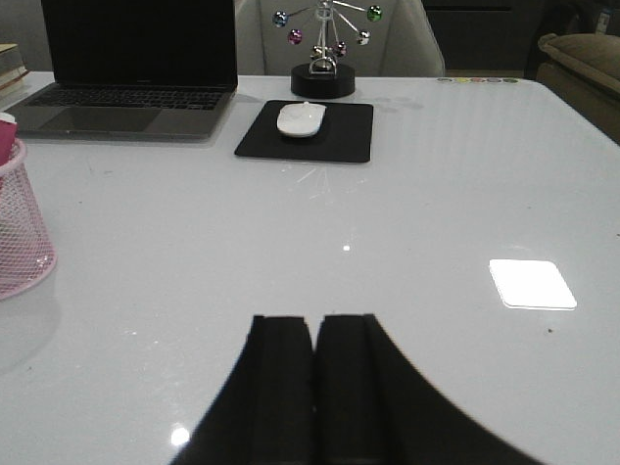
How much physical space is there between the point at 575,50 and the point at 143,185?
1.408 meters

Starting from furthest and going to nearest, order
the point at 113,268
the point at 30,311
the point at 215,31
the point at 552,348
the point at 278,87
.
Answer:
the point at 278,87 → the point at 215,31 → the point at 113,268 → the point at 30,311 → the point at 552,348

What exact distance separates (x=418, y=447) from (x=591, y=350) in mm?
309

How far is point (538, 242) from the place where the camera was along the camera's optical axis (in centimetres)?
43.0

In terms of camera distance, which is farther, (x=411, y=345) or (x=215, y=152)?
(x=215, y=152)

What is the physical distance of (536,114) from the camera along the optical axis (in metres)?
0.704

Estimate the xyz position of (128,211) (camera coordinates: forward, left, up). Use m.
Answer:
(0.469, 0.176, 0.020)

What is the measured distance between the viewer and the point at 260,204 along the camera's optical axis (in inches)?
19.02

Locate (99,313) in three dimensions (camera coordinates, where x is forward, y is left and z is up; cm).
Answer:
(35.3, 15.3, -5.9)

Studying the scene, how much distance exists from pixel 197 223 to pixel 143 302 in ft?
0.362

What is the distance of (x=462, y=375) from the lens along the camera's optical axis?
12.11 inches

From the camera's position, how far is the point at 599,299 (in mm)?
368

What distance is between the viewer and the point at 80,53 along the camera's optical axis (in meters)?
0.767

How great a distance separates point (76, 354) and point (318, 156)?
1.142 ft

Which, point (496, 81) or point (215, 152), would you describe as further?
point (496, 81)

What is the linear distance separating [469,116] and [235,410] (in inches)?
27.26

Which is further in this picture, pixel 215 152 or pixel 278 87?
pixel 278 87

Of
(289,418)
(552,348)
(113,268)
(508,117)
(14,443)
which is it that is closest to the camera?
(289,418)

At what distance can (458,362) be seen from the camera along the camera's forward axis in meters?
0.316

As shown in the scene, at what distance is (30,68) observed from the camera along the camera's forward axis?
3.688 ft

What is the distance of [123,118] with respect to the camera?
0.651 meters

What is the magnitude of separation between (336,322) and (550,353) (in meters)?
0.265

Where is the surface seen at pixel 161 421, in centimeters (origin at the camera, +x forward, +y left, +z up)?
(28.0, 8.5, -10.8)
